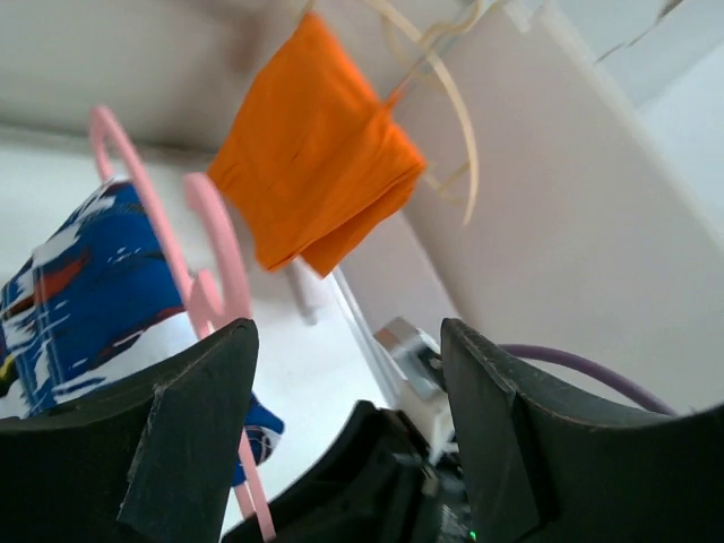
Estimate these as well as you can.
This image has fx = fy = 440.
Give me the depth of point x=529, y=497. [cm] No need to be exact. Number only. 7
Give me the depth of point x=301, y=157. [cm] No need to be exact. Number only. 62
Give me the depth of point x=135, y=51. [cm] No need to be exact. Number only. 59
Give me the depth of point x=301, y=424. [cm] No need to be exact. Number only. 65
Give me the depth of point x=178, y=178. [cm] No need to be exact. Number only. 74
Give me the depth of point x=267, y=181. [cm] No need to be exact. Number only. 65
